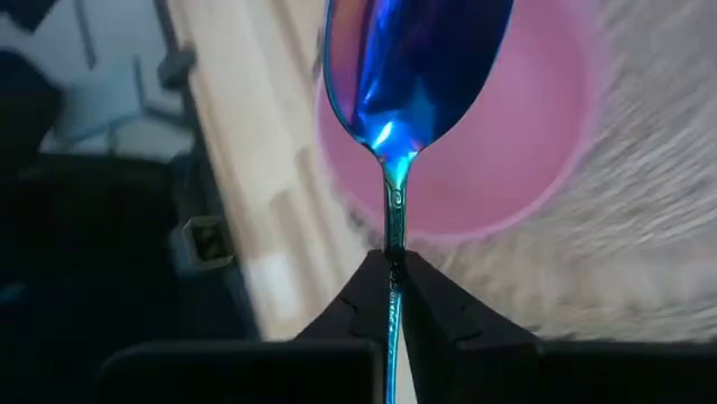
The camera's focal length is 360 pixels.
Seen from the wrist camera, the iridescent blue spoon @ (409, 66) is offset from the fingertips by 0.2 cm right.
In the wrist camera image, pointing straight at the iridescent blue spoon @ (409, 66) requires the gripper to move up.
